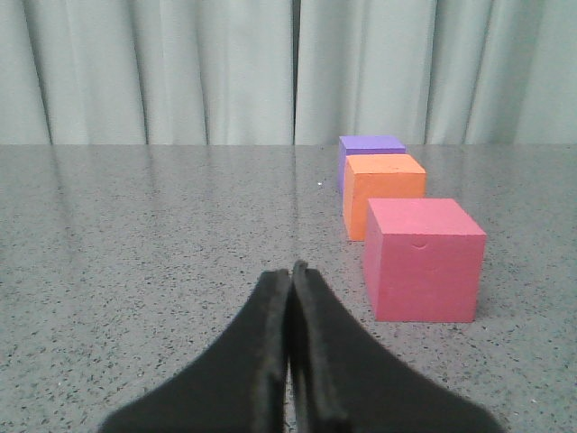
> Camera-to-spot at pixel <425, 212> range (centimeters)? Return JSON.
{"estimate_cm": 28.4}
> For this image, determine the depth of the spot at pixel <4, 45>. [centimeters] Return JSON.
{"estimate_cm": 65.8}
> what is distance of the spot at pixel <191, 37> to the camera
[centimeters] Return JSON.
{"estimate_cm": 66.9}
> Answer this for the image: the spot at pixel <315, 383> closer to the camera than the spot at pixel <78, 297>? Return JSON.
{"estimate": true}
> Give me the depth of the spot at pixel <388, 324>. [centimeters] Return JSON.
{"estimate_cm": 27.3}
